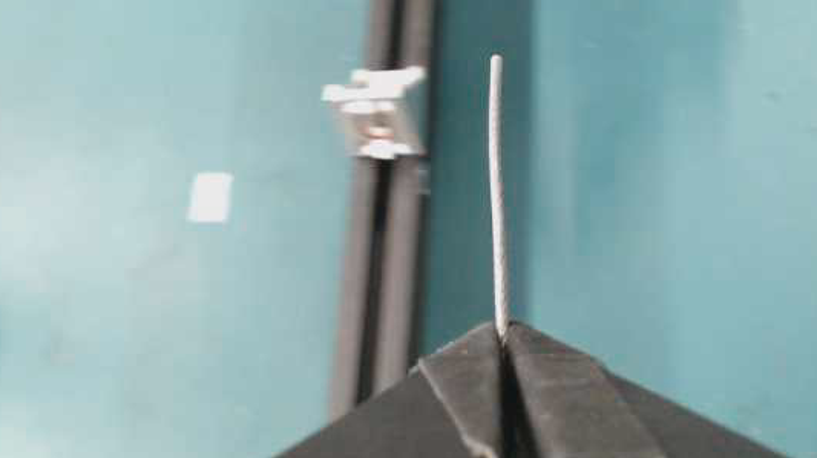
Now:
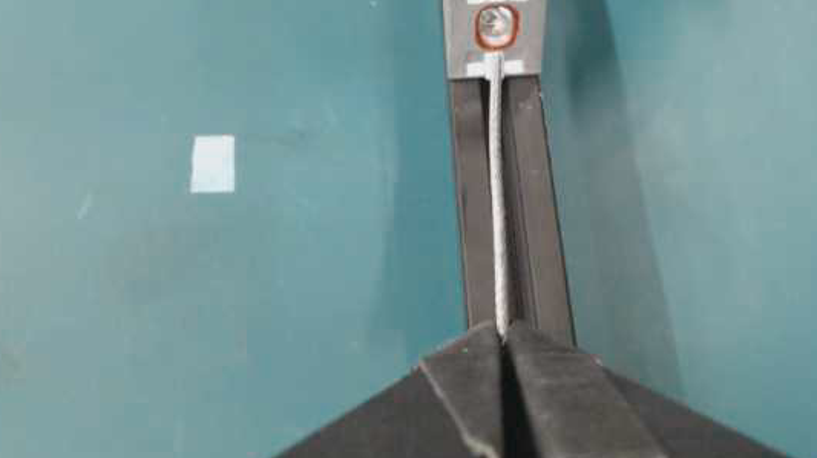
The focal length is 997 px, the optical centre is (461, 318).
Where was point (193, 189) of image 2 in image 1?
[193, 217]
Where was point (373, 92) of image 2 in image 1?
[335, 139]
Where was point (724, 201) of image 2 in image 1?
[596, 240]
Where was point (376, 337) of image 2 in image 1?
[309, 343]
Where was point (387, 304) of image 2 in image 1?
[321, 316]
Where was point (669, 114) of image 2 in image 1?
[567, 161]
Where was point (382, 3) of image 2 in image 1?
[353, 60]
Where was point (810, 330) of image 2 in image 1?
[640, 354]
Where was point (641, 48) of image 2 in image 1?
[556, 100]
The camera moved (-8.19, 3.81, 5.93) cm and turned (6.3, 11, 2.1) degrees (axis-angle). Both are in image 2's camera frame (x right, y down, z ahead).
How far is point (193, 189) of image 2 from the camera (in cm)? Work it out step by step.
Match in image 1: (193, 217)
Lens distortion: small
With the camera's turn undone = (193, 217) rotated by (-6.3, -11, -2.1) degrees = (-26, 338)
Shift in x = -26 - 193 = -219 px
Pixels from centre = -26 - 461 = -487 px
Depth = (focal length * move right - pixels from centre * move ahead) / shift = (997 * (-8.19) - (-487) * 5.93) / (-219) = (-8165.43 - (-2887.91)) / (-219) = -5277.52 / (-219) = 24.1 cm
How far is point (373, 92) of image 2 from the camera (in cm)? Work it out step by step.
Match in image 1: (335, 139)
Lens distortion: small
With the camera's turn undone = (335, 139) rotated by (-6.3, -11, -2.1) degrees = (131, 254)
Shift in x = 131 - 373 = -242 px
Pixels from centre = 131 - 461 = -330 px
Depth = (focal length * move right - pixels from centre * move ahead) / shift = (997 * (-8.19) - (-330) * 5.93) / (-242) = (-8165.43 - (-1956.9)) / (-242) = -6208.53 / (-242) = 25.7 cm
